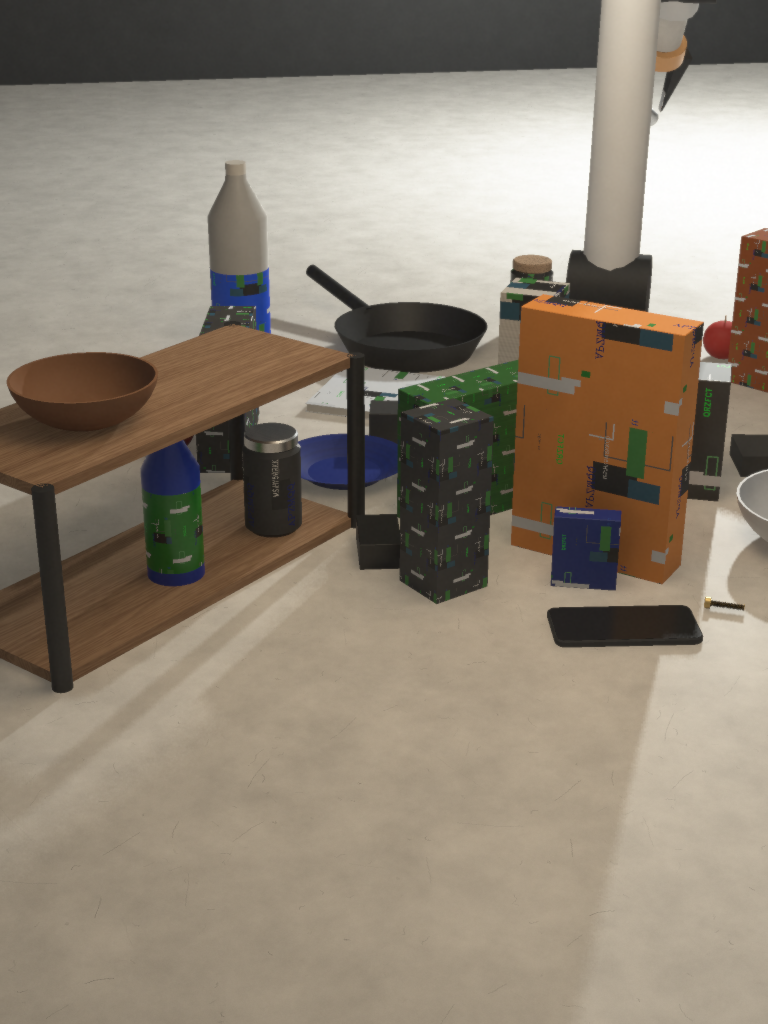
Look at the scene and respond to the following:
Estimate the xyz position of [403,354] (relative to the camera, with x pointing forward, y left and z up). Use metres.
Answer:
(2.285, -0.029, 0.236)

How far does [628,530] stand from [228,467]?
55.2 centimetres

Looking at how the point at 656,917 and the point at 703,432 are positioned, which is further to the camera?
the point at 703,432

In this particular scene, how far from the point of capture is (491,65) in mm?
4888

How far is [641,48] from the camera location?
2.051 m

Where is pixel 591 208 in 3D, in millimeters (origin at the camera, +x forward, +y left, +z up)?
(2135, -291, 425)

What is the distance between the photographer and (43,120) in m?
4.121

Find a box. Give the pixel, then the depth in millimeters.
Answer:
[585, 548], 1663 millimeters

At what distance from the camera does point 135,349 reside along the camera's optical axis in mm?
2411

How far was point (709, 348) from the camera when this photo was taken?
2360mm

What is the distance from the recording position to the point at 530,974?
44.53 inches

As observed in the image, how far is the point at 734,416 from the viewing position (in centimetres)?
215.7

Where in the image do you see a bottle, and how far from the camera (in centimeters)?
(239, 246), 222.3 centimeters

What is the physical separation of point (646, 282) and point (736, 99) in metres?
2.565

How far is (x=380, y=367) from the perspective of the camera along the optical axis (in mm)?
2323

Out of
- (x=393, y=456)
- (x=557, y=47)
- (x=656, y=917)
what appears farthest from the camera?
(x=557, y=47)

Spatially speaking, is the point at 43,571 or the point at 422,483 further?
the point at 422,483

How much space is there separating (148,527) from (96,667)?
185 mm

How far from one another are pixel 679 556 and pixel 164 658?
1.944ft
